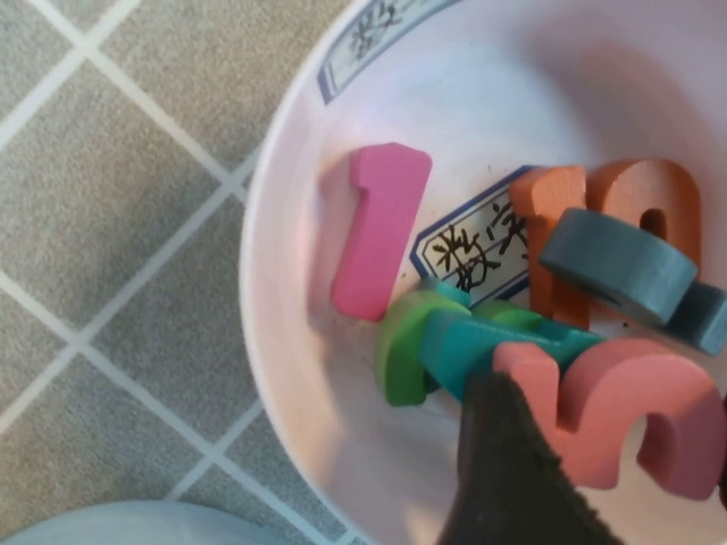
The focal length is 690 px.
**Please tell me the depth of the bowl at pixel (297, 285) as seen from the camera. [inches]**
It's 6 in away.

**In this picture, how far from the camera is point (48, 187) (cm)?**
The depth is 14 cm.

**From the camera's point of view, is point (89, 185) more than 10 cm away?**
Yes

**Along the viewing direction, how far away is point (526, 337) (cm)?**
Its depth is about 12 cm.

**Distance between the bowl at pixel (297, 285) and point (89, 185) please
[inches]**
Approximately 2 in.

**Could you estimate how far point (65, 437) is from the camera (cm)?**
Roughly 15 cm.

